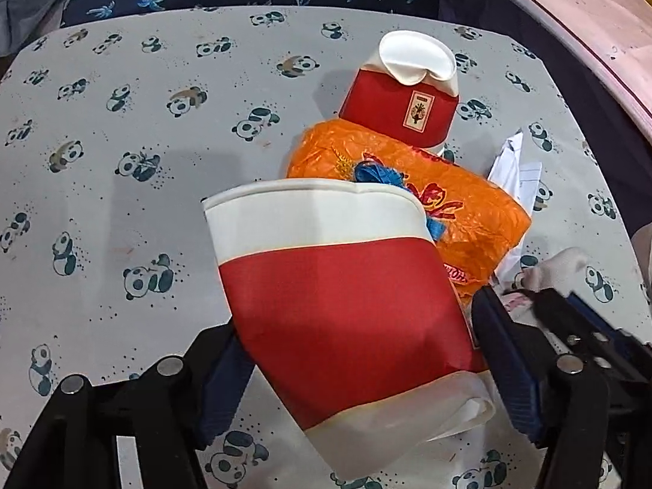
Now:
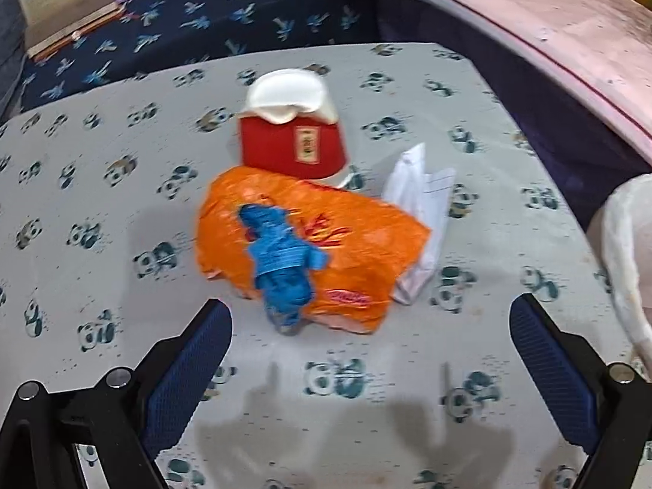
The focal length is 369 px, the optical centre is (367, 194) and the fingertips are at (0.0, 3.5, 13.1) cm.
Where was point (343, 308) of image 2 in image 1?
[443, 282]
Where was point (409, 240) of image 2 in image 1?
[515, 225]
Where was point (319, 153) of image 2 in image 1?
[426, 122]
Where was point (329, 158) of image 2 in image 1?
[434, 129]
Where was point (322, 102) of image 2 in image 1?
[451, 72]
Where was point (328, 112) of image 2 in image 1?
[454, 84]
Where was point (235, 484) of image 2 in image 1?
[303, 459]
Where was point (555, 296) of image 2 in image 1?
[610, 298]
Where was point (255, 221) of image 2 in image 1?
[374, 180]
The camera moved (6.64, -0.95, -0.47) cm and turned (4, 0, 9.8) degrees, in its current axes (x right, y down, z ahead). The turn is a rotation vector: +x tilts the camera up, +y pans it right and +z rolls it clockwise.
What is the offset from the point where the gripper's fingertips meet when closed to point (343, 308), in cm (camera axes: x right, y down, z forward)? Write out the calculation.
Match in image 1: (443, 282)
Lens distortion: small
Corrected for the turn = (443, 282) rotated by (-4, 0, -9.8) degrees = (461, 295)
Parallax in x = 461 - 343 = 118 px
Pixels from centre = 461 - 367 = 94 px
Depth = (focal length * move right - pixels from centre * move ahead) / parallax = (369 * 6.64 - 94 * (-0.47)) / 118 = (2450.16 - (-44.18)) / 118 = 2494.34 / 118 = 21.1 cm
Right of the camera: about -1.4 cm
Down from the camera: about 6.8 cm
From the fingertips = (right, down, depth) - fingertips = (-1.4, 6.8, 21.1) - (0.0, 3.5, 13.1) = (-1.4, 3.3, 8.0) cm
Between the fingers? no
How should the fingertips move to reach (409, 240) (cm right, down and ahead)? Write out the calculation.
Match in image 1: (515, 225)
Lens distortion: too large to triangulate
Depth by eye: about 21.0 cm
Right of the camera = (x - centre x) * depth / focal length = (409 - 367) * 21.0 / 369 = 2.4 cm
Down from the camera = (y - centre y) * depth / focal length = (240 - 194) * 21.0 / 369 = 2.6 cm
From the fingertips = (right, down, depth) - fingertips = (2.4, 2.6, 21.0) - (0.0, 3.5, 13.1) = (2.4, -0.9, 7.9) cm
Between the fingers? no
